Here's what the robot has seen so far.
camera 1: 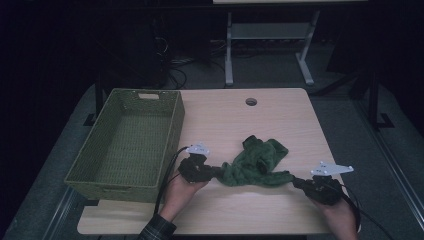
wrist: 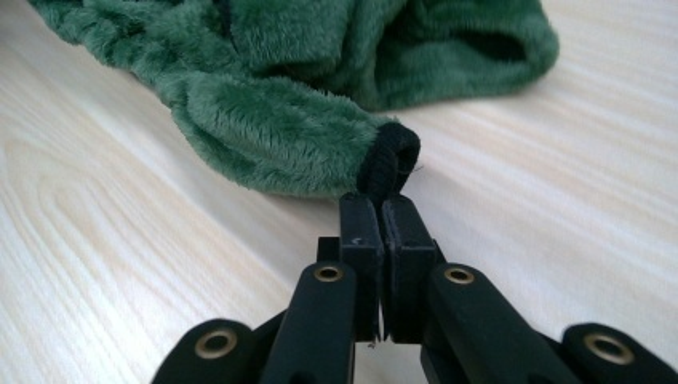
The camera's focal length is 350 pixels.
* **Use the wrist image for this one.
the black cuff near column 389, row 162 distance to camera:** 10 centimeters
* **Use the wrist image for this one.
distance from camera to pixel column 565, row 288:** 13 centimeters
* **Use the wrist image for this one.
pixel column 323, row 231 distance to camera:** 15 centimeters
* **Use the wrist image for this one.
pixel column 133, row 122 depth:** 19 centimeters
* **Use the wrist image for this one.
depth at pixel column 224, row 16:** 15 centimeters
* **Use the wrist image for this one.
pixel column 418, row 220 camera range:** 8 centimeters
